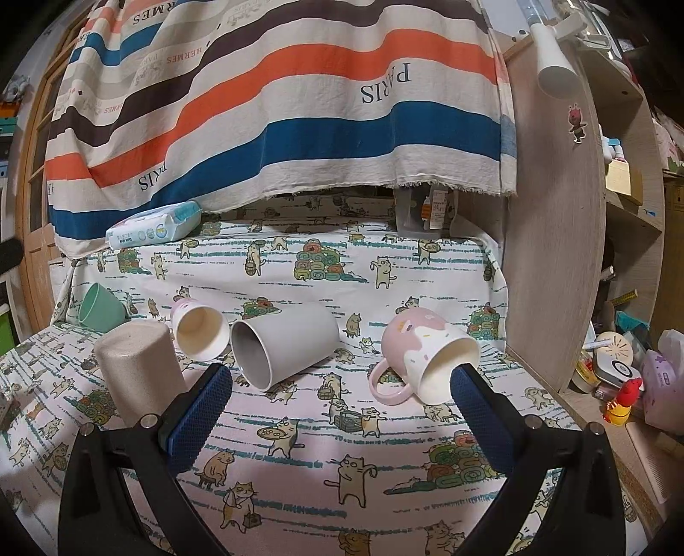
Prompt: Need to know how much deeper point (451, 366) is than point (444, 335). I need it in cm. Roughly is fine.
Response: About 4 centimeters.

Prompt: which is deeper point (219, 402) or point (200, 168)
Response: Point (200, 168) is further away.

Prompt: Range to point (202, 126), in cm? Roughly is fine.
Response: Estimated at 36 centimeters.

Prompt: What is the direct line distance between point (202, 126) and point (444, 335), in cm? Roughly is fine.
Response: approx 51 centimeters

Prompt: Is it point (538, 294) or point (170, 189) that's farther from the camera?
Response: That's point (170, 189).

Prompt: What is the true 3D distance from point (451, 366) to point (538, 294), in cm? Roughly is fine.
Response: They're about 17 centimeters apart.

